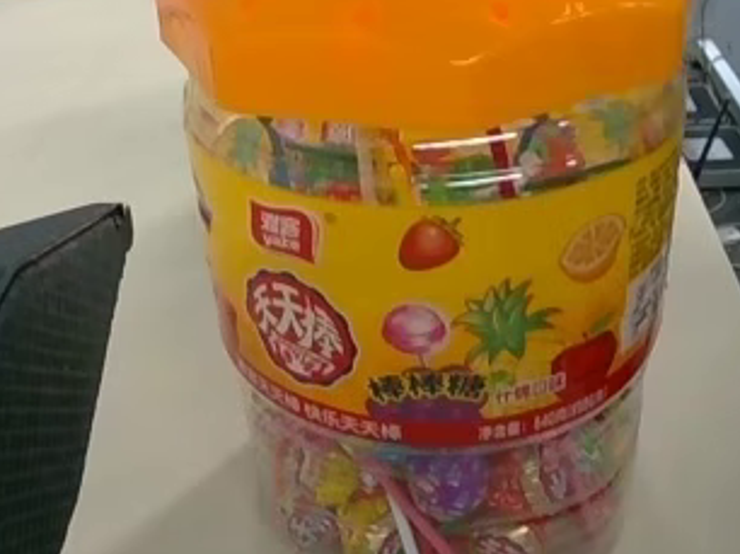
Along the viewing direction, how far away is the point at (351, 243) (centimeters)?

22.3cm

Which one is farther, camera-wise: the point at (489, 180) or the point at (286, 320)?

The point at (286, 320)

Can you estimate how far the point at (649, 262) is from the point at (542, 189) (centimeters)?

4.8cm

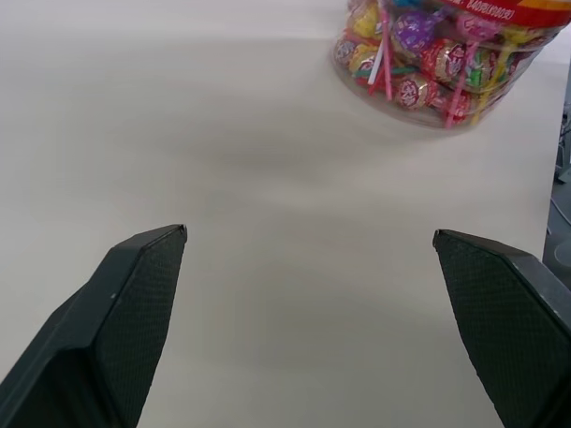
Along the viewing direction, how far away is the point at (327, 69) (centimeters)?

28.1cm

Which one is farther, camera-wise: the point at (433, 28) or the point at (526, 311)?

The point at (433, 28)

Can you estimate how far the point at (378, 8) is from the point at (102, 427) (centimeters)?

26.0cm

